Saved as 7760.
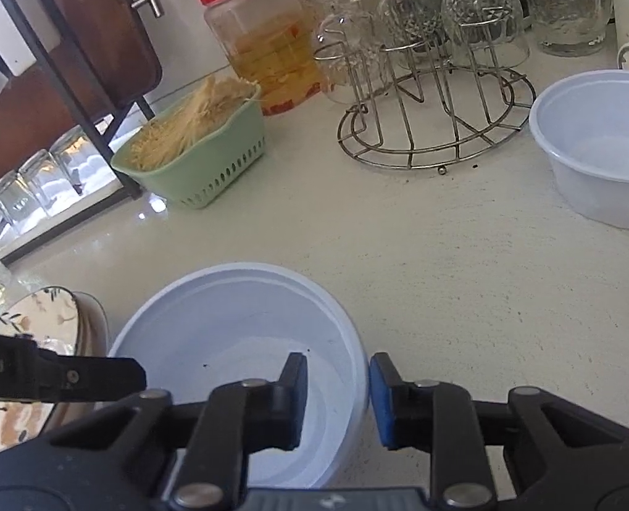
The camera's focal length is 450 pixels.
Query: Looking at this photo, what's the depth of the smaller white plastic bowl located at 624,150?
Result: The camera is 24.4 centimetres from the smaller white plastic bowl located at 624,150.
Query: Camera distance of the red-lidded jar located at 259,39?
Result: About 43.2 centimetres.
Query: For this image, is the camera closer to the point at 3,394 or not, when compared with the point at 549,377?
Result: yes
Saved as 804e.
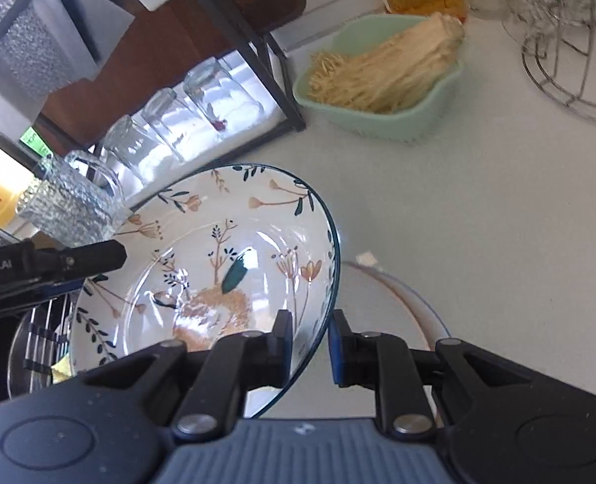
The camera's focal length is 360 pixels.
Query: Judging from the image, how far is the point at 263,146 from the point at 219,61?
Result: Approximately 11.0 centimetres.
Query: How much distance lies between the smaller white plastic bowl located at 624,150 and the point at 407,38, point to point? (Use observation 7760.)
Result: Estimated: 19.0 centimetres.
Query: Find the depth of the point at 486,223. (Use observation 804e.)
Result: It's about 23.9 centimetres away.
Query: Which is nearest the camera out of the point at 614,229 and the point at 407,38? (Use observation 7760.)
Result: The point at 614,229 is in front.
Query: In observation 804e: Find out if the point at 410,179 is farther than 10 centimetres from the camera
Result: yes
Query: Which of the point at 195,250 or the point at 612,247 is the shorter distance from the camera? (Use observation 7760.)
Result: Pretty sure it's the point at 612,247.
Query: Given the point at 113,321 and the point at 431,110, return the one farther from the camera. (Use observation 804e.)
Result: The point at 431,110 is more distant.
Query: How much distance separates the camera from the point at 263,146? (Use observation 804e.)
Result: That's 38.6 centimetres.
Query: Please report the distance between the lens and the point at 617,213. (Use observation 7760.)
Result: Depth: 20.1 centimetres.
